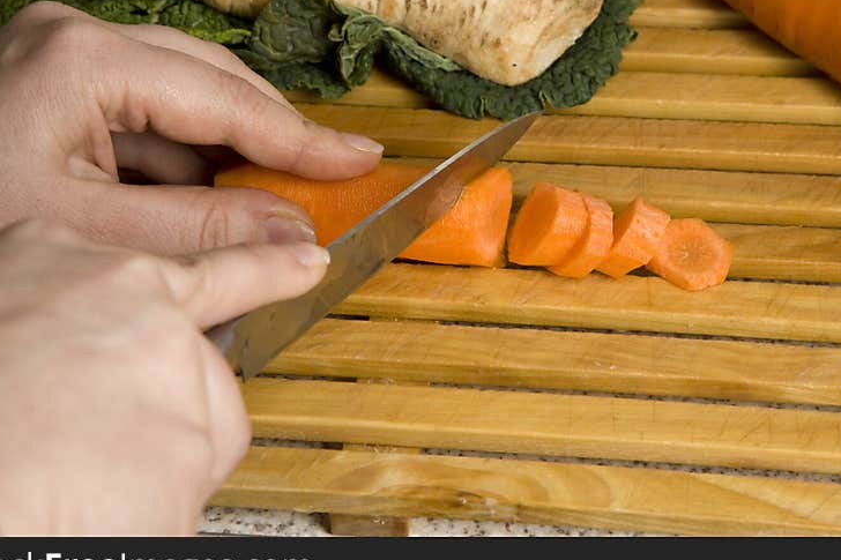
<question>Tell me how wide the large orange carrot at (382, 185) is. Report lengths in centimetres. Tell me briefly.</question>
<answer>About 2.9 cm across.</answer>
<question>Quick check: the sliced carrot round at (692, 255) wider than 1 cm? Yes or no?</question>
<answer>Yes</answer>
